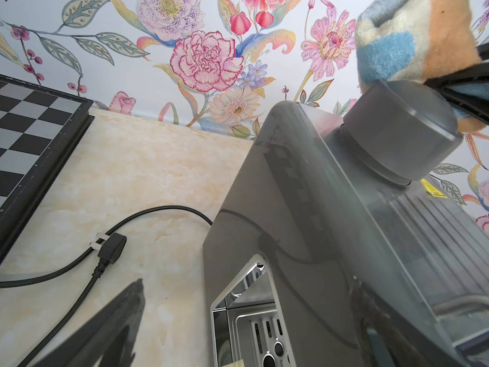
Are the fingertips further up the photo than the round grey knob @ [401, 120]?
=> no
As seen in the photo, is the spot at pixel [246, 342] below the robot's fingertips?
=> yes
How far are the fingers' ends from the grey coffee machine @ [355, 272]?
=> 4.9 cm
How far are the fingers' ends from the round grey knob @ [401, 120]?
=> 13.2 cm
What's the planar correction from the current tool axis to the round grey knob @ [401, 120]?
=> 9.6 cm to the right, 5.7 cm up
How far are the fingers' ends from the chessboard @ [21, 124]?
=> 43.3 cm
